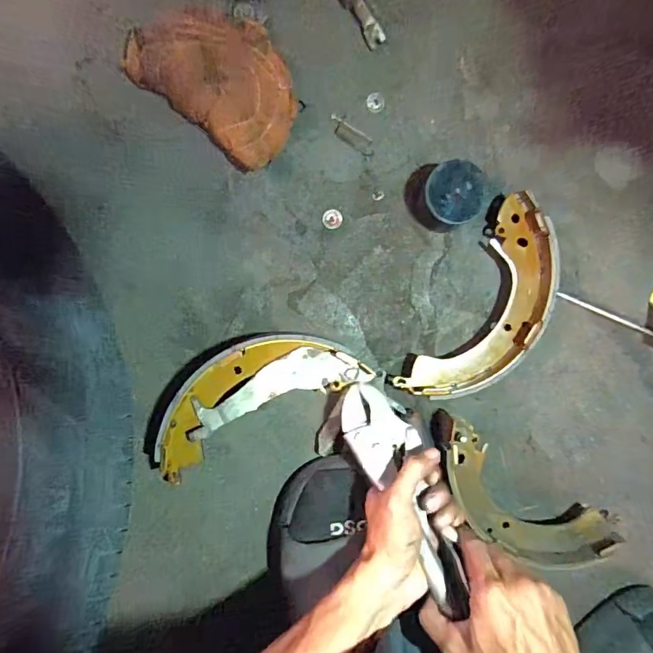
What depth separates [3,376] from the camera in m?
0.296

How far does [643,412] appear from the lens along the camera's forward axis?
521 millimetres

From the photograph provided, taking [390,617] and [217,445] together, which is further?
[217,445]

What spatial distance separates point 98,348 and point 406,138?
0.364 m

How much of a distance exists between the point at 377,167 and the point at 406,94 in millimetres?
82

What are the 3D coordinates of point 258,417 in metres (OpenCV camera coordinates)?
(-0.073, 0.098, 0.491)

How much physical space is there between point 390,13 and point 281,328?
343mm

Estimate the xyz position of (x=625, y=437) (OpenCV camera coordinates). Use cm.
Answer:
(34.4, 12.8, 52.4)

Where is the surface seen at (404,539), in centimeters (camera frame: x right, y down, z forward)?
(6.7, 18.1, 38.7)

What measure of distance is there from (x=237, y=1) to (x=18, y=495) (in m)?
0.474

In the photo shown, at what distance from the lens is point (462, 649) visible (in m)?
0.362

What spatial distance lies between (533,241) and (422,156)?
0.477ft

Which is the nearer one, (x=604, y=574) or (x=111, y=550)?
(x=111, y=550)

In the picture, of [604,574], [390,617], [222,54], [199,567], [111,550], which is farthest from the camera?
[604,574]

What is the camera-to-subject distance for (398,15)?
46.8cm

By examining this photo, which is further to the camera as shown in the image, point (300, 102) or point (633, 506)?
point (633, 506)

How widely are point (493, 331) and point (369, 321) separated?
0.429 ft

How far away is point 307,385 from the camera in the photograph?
456mm

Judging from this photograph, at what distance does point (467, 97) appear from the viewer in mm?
485

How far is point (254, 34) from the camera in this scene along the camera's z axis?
454mm

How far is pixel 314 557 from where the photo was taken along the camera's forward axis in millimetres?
438

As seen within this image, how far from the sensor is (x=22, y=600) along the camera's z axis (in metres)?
0.280

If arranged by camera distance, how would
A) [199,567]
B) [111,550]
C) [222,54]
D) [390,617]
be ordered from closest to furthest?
[111,550] → [390,617] → [222,54] → [199,567]
